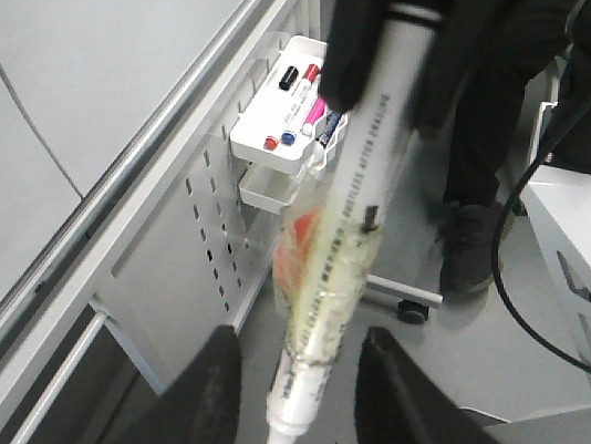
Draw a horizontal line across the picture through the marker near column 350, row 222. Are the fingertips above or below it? Below.
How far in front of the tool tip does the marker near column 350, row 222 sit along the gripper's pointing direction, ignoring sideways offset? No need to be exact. 2 centimetres.
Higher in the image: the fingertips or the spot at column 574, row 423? The fingertips.
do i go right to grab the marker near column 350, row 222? Yes.
